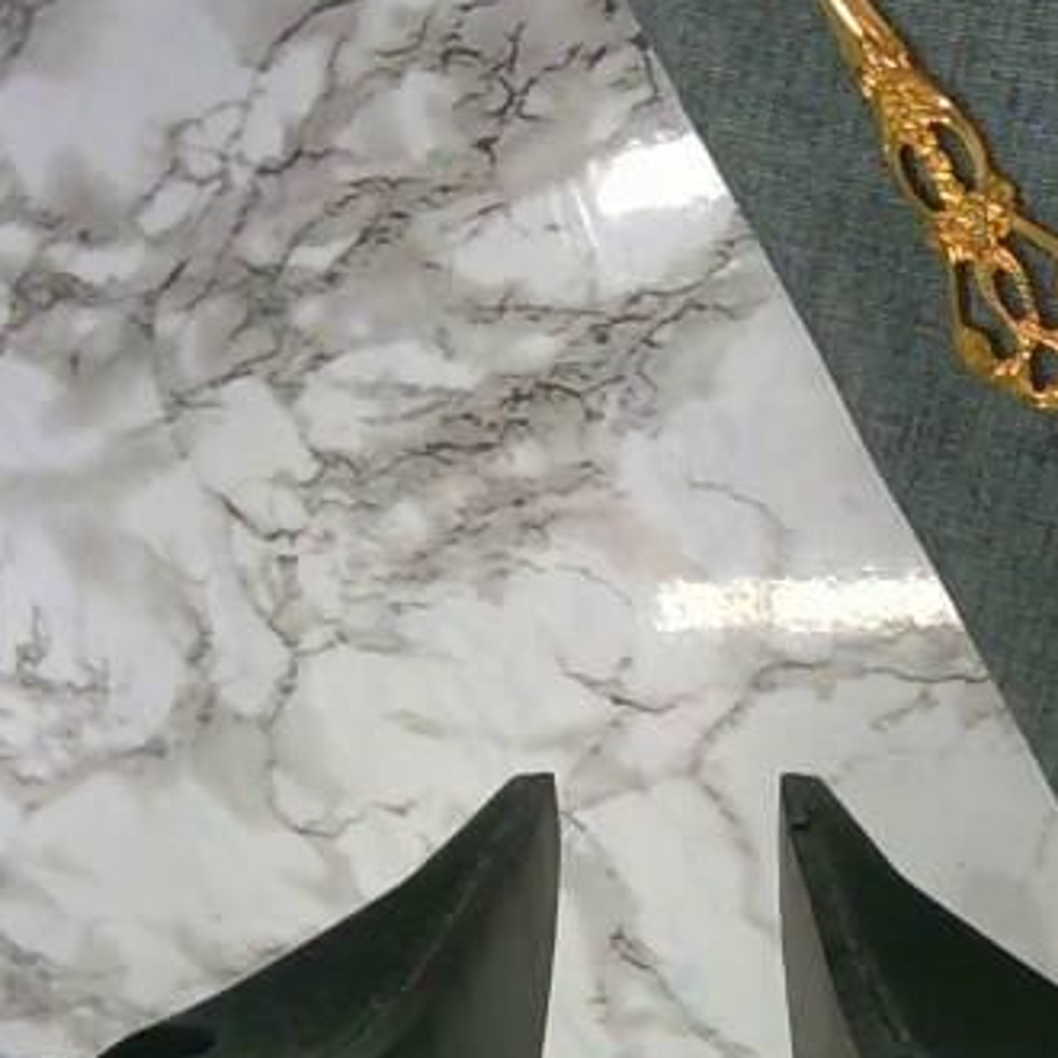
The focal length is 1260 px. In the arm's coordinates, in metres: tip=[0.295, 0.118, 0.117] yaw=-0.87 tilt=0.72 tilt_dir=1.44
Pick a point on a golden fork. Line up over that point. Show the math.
Golden fork: at (940, 165)
Going straight down, the gripper lands at: (946, 586)
Offset right in the picture ≈ -0.006 m
Offset up in the picture ≈ 0.070 m
Picture right, in the arm's axes = (cos(yaw), sin(yaw)) = (cos(-0.87), sin(-0.87)) = (0.645, -0.764)
Picture up, in the arm's axes = (-sin(yaw), cos(yaw)) = (0.764, 0.645)
Move = offset right × picture right + offset up × picture up = -0.006 × (0.645, -0.764) + 0.070 × (0.764, 0.645) = (0.050, 0.050) m
New position = tip + move = (0.295, 0.118) + (0.050, 0.050) = (0.345, 0.168) m
Distance to move = √(0.050² + 0.050²) = 0.071 m
Lined up already (within 0.02 m)? 0.071 ≥ 0.02, so no
